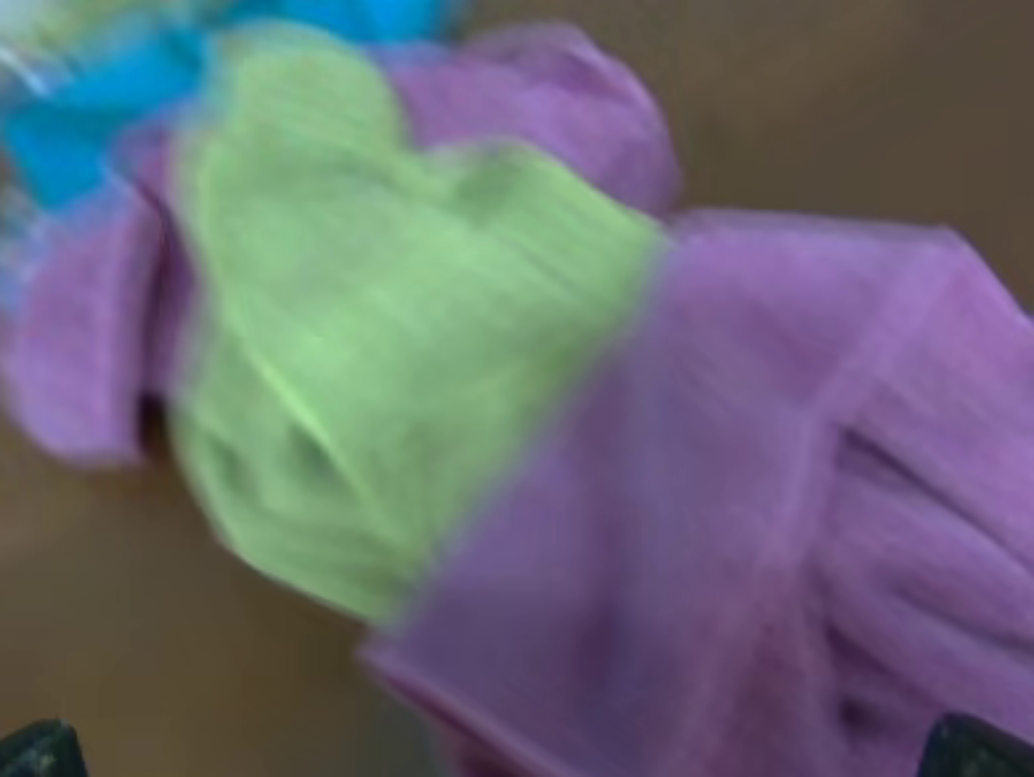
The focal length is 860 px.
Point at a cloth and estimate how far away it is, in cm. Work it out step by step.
Pixel: (430, 277)
Edges: (233, 545), (452, 148)
Span in pixels = √((452 - 233)² + (545 - 148)²) = 453 px
Physical span ≈ 13.0 cm
Depth = focal length · physical span / span in pixels = 860 · 13.0 / 453 = 24.7 cm
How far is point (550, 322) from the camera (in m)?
0.228
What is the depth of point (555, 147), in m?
0.270
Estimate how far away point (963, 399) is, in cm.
19.9
